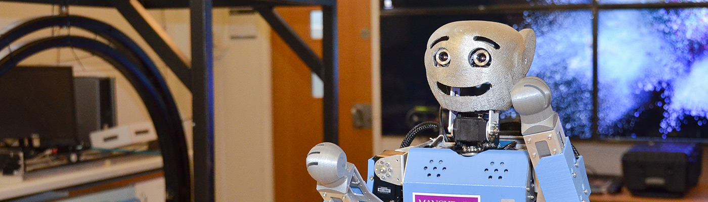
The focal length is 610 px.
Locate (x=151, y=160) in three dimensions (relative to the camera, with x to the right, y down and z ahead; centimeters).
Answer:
(-87, 26, 264)

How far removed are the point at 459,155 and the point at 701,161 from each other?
190 centimetres

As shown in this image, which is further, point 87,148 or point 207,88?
point 87,148

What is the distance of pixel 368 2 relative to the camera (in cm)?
321

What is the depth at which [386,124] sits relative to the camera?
10.6ft

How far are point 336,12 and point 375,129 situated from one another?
1388 millimetres

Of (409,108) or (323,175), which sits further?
(409,108)

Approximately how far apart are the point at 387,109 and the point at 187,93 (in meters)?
1.19

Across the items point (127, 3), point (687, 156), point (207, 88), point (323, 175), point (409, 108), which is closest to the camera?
point (323, 175)

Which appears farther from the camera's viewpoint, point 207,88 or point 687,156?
point 687,156

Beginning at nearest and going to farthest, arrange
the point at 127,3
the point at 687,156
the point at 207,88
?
the point at 207,88
the point at 127,3
the point at 687,156

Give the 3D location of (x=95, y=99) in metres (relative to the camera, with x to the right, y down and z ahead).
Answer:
(-1.10, -0.01, 2.62)

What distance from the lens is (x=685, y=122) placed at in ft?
8.72

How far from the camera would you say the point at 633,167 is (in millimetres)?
2445

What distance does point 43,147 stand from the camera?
96.7 inches

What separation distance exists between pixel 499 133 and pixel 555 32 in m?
1.64

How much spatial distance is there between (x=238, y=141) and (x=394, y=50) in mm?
1174

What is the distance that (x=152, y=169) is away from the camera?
8.58ft

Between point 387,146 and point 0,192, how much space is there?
186 centimetres

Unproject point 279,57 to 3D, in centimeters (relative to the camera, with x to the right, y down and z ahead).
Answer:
(-43, -25, 351)

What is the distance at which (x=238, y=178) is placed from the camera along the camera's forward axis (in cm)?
371

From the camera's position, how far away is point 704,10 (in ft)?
8.37

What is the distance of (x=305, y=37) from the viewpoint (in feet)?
11.2
